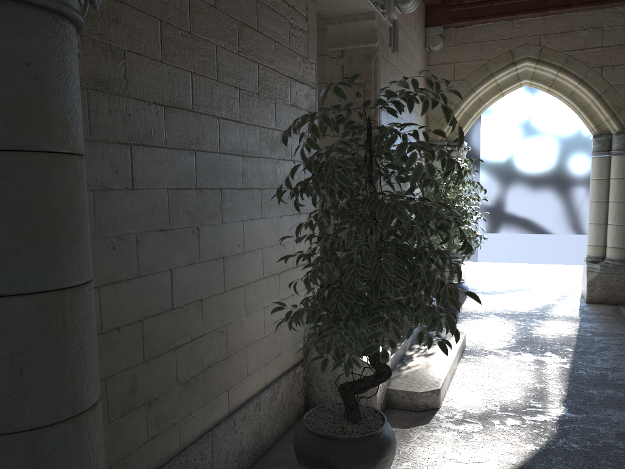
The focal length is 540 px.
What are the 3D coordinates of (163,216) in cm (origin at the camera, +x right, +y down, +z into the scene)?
(-49, -14, 180)

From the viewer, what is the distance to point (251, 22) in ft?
7.56

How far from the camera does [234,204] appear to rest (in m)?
2.22

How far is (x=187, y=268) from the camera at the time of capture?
76.1 inches

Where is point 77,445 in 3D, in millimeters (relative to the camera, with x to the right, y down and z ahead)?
(-423, 334, 972)

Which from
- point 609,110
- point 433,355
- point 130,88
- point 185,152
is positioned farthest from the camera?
point 609,110

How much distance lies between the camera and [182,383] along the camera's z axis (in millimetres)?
1927

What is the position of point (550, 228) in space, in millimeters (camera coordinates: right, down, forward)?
(3279, -435, 7439)

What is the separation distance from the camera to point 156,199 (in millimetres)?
1761

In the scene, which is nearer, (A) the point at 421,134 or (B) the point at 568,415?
(B) the point at 568,415

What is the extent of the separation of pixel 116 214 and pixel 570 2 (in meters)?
5.38

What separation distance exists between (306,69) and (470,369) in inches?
87.0

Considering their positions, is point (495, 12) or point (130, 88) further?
point (495, 12)

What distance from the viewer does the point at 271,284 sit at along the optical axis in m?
2.56

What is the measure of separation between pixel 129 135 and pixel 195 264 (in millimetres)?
538

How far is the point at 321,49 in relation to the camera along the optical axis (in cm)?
423

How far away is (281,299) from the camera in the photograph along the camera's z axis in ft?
8.78

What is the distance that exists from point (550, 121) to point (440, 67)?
225 cm

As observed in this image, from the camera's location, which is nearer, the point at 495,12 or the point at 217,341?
the point at 217,341

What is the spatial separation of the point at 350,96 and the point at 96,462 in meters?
3.73

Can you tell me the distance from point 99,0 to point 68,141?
47 centimetres

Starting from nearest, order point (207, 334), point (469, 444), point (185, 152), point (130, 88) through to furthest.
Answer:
1. point (130, 88)
2. point (185, 152)
3. point (207, 334)
4. point (469, 444)

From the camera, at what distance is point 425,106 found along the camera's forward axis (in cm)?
182
